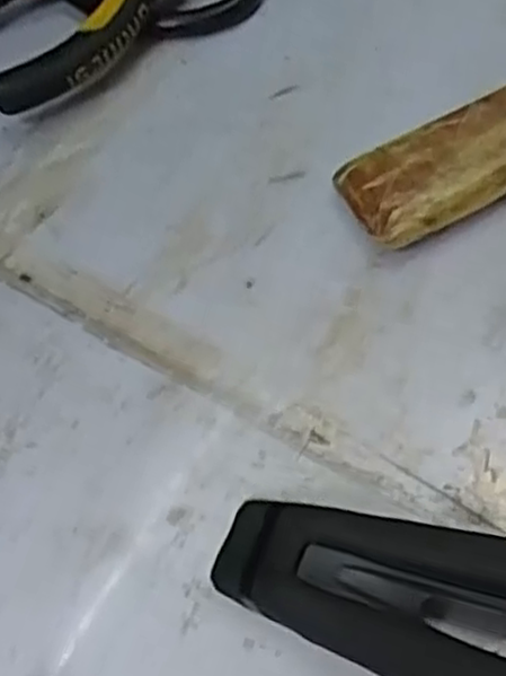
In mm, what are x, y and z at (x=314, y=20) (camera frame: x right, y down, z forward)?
(27, -134, 345)

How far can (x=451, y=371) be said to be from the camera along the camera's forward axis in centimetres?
26.0

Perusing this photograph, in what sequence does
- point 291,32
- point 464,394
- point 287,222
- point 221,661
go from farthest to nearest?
point 291,32 > point 287,222 > point 464,394 > point 221,661

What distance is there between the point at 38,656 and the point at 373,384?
12.5 cm

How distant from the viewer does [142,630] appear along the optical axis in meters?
0.24

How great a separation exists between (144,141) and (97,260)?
0.05 m

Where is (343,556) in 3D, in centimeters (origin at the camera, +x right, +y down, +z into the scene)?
(2.5, 5.9, 21.9)

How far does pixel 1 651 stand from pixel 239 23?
0.841ft

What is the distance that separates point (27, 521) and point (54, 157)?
0.14 metres

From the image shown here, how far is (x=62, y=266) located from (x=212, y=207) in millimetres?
57

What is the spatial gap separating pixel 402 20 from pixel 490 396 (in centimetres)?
17.6

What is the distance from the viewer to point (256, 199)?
0.30 meters

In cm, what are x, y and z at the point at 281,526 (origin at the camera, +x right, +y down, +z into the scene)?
(0.8, 5.2, 22.7)

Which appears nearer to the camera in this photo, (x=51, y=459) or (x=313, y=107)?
(x=51, y=459)

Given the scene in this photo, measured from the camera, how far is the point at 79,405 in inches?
10.75

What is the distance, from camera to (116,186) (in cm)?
31.3

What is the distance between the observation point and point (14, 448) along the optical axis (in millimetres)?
270

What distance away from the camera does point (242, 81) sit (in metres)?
0.33

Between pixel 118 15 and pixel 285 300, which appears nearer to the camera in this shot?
pixel 285 300

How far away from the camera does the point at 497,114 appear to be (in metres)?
0.29

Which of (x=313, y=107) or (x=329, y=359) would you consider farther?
(x=313, y=107)

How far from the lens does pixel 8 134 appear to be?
0.33 metres

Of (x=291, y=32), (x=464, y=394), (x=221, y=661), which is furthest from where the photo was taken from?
(x=291, y=32)
